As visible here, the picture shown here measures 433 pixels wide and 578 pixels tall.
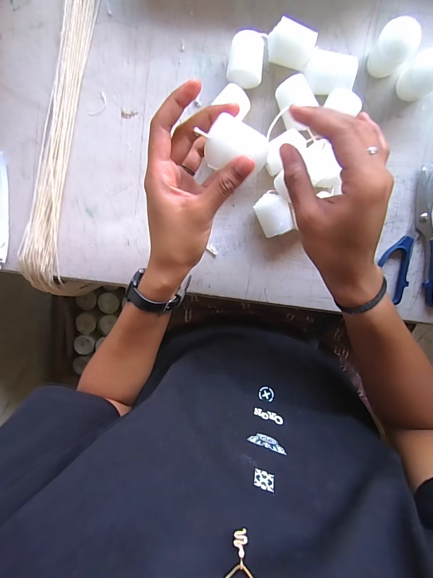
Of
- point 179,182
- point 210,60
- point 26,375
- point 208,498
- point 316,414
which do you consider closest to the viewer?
point 208,498

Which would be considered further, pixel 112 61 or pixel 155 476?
pixel 112 61

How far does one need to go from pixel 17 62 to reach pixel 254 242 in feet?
1.17

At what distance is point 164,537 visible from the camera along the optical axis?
0.17 m

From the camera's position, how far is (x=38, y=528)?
6.70 inches

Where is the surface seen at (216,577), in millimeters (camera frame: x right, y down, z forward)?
(0, 140, 147)

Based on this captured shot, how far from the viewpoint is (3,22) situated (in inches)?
14.06

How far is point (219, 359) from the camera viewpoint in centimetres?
36.7

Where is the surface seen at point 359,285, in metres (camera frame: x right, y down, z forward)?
(0.121, -0.003, 0.256)

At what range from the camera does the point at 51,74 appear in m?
0.36

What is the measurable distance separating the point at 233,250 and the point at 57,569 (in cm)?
31.8

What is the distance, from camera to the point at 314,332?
1.480 feet

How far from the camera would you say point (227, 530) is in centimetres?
17.0

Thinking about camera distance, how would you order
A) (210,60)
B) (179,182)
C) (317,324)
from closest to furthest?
1. (179,182)
2. (210,60)
3. (317,324)

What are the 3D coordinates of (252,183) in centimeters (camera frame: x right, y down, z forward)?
(4.5, -13.0, 37.3)

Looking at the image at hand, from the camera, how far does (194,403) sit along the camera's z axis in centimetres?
26.2

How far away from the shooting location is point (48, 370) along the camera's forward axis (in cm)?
91.2

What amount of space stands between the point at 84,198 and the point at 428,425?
0.47 m

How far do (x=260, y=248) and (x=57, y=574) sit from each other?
33.1 centimetres

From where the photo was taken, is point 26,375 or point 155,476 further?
point 26,375

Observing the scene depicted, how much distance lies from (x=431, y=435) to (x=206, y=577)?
270 millimetres

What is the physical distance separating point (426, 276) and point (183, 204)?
31.4 cm
